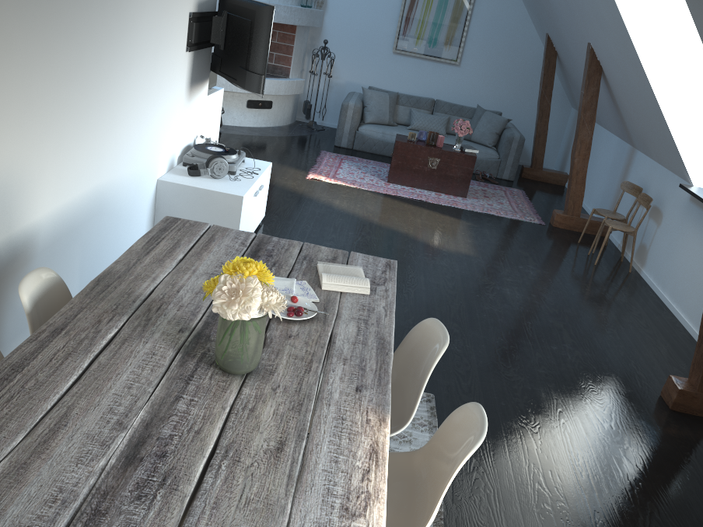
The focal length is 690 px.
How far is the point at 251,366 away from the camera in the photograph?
209 cm

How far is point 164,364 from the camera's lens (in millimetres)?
2093

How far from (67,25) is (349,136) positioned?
20.3 ft

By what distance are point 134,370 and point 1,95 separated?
1.32m

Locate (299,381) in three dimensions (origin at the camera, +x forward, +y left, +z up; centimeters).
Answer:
(214, 16, -37)

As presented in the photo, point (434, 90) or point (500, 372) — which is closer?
point (500, 372)

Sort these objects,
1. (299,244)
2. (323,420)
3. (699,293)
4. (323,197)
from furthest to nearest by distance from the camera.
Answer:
(323,197), (699,293), (299,244), (323,420)

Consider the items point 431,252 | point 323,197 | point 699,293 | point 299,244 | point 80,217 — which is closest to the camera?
point 299,244

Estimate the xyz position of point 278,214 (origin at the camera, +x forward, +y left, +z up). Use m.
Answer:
(6.12, 0.65, 0.44)

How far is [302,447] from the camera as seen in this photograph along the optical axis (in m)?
1.84

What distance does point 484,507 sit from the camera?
2949 millimetres

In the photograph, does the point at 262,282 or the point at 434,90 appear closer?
the point at 262,282

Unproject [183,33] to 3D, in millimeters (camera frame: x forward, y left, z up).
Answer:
(4671, 1136, 1550)

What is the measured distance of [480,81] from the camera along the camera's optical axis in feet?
32.7

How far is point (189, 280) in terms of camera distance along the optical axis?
268 centimetres

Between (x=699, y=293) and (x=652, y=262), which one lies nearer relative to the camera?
(x=699, y=293)

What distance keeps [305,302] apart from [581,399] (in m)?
2.13

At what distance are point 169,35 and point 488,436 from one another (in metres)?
3.12

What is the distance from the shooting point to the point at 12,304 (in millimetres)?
3019

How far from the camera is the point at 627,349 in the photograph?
4781mm

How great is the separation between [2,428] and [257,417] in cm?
64

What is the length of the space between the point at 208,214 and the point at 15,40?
2.22 m

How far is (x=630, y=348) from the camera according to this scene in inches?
189
